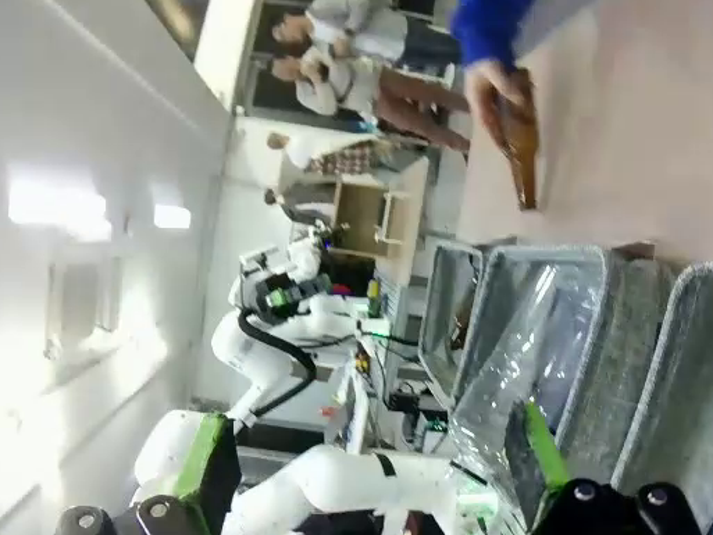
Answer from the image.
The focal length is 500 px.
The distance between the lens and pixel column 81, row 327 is 2792 millimetres.
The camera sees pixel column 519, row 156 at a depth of 641 millimetres.
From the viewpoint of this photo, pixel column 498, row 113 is 636 millimetres away.
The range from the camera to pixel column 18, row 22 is 1692 millimetres.
